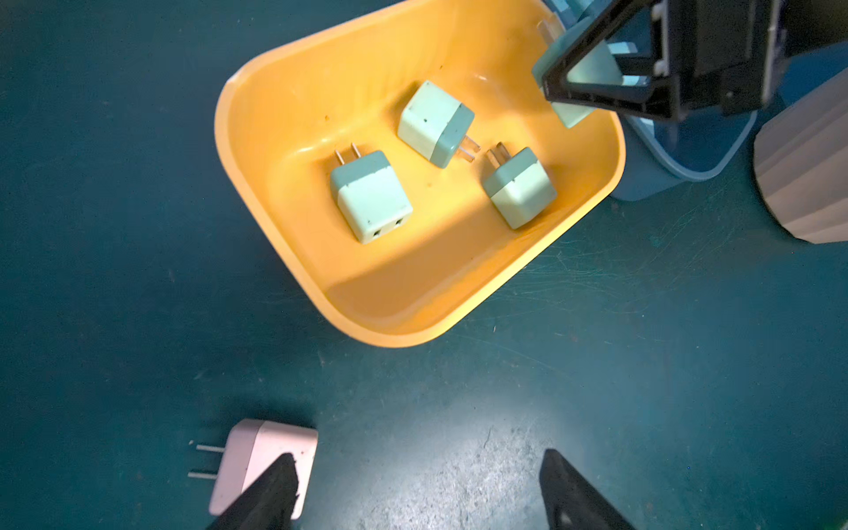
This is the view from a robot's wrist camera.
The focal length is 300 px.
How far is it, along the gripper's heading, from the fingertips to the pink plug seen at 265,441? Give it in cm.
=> 4.2
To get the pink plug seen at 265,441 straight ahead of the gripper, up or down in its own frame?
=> down
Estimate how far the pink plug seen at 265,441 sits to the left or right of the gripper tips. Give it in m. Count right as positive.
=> -0.081
